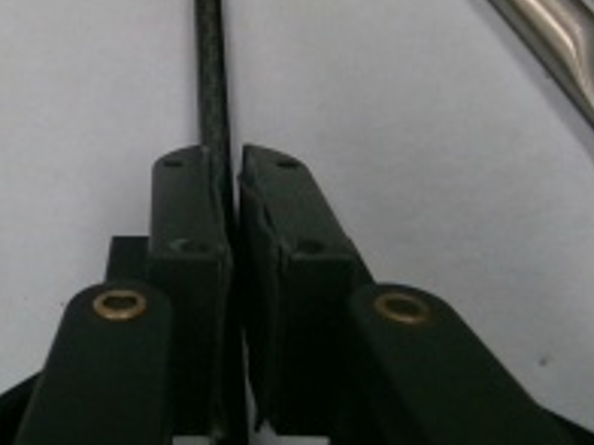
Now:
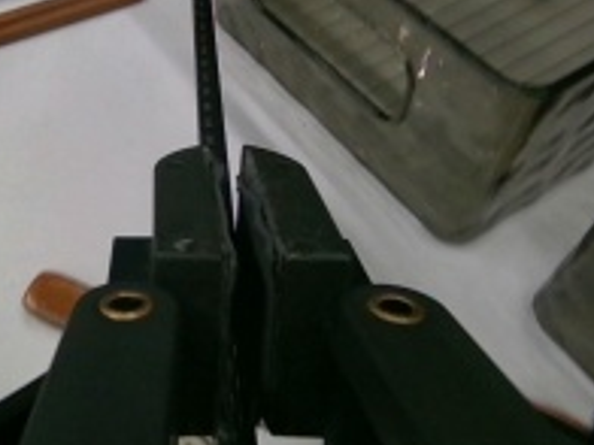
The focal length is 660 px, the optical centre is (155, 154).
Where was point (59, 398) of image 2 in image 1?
on the gripper
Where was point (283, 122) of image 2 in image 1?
out of view
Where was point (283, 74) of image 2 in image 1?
out of view
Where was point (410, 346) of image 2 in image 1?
on the gripper
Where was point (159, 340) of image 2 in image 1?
on the gripper
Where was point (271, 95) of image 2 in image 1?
out of view
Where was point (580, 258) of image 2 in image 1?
out of view
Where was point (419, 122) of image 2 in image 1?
out of view
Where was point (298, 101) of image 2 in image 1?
out of view
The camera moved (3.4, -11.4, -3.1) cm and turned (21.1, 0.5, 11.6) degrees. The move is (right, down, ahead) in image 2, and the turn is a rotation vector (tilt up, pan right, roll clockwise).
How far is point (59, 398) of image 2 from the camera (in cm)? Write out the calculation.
In image 1: it moves with the camera, so can't triangulate
Estimated depth ≈ 5.7 cm
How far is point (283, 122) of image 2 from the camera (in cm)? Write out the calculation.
In image 1: out of view, so can't triangulate
Estimated depth ≈ 26.0 cm
